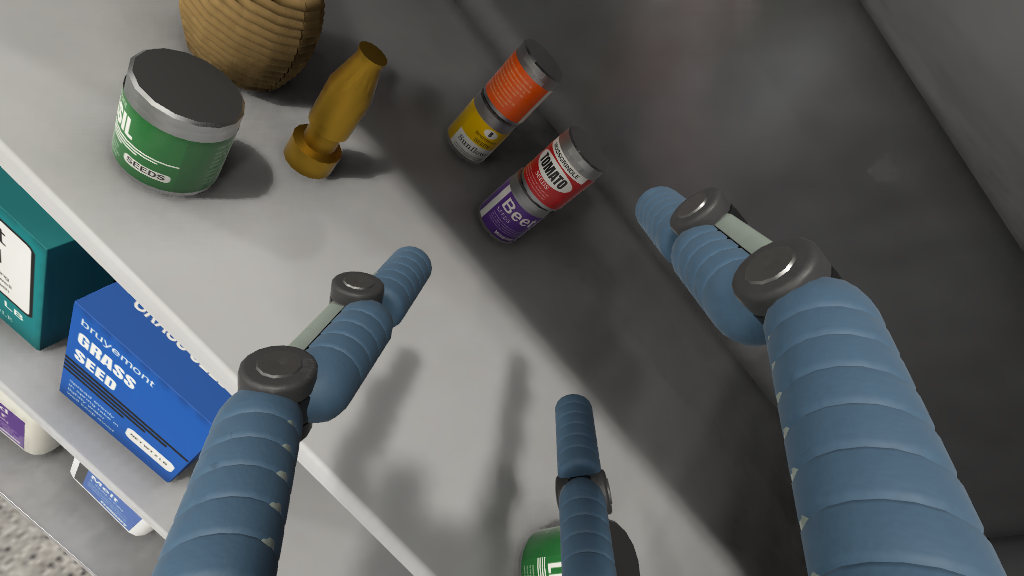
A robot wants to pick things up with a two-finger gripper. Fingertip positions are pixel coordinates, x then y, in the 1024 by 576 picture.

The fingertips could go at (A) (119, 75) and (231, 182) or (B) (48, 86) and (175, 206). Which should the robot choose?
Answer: A

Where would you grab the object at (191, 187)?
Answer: [[89, 96], [251, 157]]

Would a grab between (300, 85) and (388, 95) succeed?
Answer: Yes

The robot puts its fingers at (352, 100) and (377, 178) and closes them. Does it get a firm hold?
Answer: No

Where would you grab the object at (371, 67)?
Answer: [[309, 65], [383, 118]]

